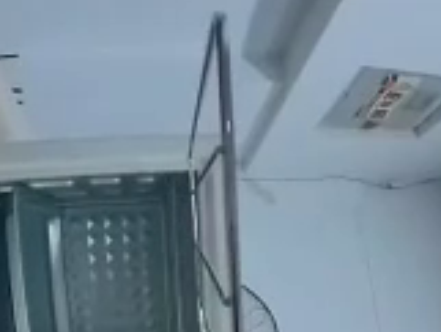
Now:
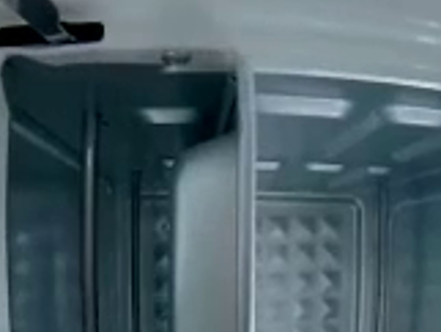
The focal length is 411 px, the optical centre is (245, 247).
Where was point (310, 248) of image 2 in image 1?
[117, 234]
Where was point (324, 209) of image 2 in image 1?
[122, 212]
